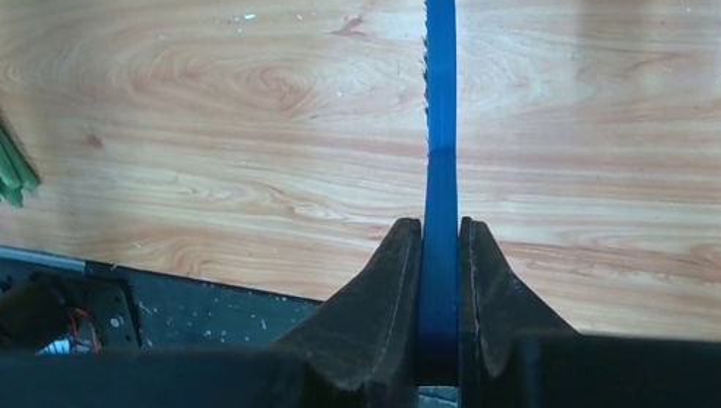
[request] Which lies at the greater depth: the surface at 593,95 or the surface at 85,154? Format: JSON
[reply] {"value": "surface at 85,154"}
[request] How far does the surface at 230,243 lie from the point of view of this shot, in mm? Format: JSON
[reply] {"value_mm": 507}
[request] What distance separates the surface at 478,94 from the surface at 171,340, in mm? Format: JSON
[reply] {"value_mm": 372}
